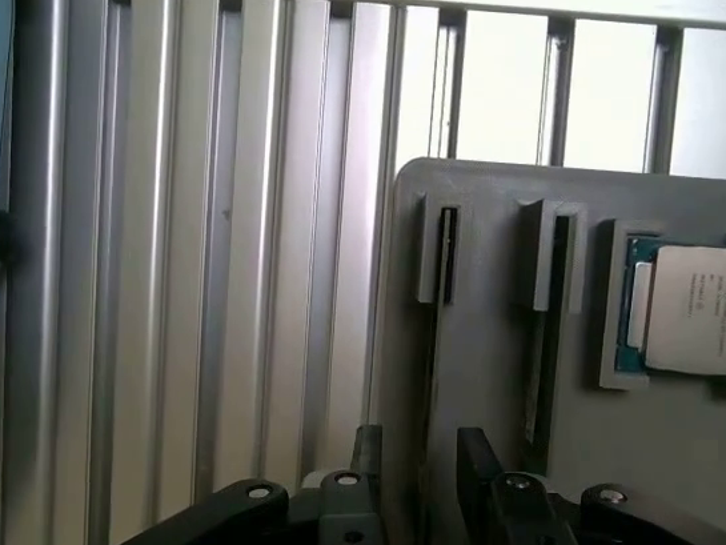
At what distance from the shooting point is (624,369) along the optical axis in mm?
176

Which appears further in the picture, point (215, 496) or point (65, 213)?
point (65, 213)

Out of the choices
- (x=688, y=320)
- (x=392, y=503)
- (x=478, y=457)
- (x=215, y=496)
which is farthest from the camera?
(x=392, y=503)

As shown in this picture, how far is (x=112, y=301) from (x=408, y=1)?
157 millimetres

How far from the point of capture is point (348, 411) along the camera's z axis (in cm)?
19.6

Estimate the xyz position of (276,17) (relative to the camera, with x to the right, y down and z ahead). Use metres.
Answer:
(-0.032, -0.093, 0.197)

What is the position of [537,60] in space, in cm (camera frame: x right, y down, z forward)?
(6.4, -7.8, 19.4)

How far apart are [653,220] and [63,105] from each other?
21.9cm

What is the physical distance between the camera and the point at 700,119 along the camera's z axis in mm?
191

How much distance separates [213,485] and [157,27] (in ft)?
0.567

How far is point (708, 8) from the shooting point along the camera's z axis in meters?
0.192

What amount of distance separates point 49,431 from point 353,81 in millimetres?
175

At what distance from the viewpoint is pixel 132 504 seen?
19.7 centimetres

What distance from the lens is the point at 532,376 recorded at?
17.9 centimetres

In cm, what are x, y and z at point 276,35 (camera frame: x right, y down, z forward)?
(-3.2, -8.7, 19.7)

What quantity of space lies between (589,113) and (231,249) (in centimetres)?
14.2

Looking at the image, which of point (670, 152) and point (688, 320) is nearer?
point (688, 320)

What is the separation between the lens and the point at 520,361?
0.187m

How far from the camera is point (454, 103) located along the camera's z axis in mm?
195

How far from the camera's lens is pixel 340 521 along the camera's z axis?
0.294 ft

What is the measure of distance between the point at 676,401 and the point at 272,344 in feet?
0.491

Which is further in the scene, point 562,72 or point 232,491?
point 562,72

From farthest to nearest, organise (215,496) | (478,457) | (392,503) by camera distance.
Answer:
(392,503) → (478,457) → (215,496)
